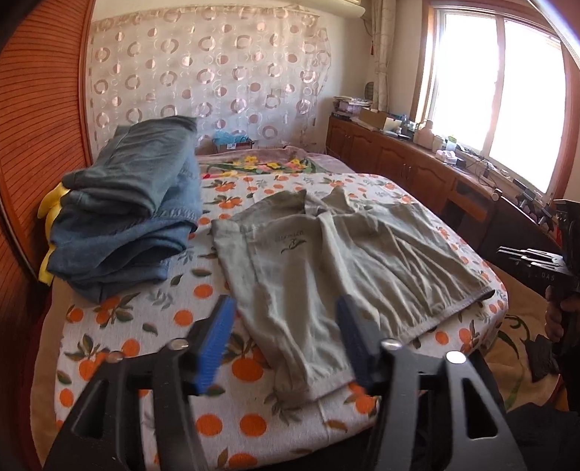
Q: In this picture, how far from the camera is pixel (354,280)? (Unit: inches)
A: Around 10.4 inches.
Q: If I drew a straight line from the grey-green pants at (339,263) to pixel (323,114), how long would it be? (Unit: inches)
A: It's about 90.0 inches.
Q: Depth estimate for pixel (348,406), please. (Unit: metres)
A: About 0.153 metres.
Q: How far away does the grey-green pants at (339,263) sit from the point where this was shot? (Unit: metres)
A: I'd say 0.277 metres.
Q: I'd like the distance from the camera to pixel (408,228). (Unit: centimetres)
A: Close to 39.7 centimetres.
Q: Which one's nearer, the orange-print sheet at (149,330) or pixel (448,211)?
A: I'd say the orange-print sheet at (149,330).
